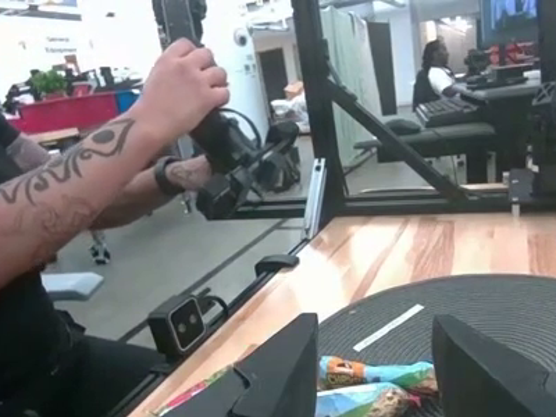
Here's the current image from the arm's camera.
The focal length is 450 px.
Along the tool axis, the thin white strip at 417,307 sits beyond the tool tip by 13 in.
Horizontally, the thin white strip at 417,307 is offset from the gripper to the right.
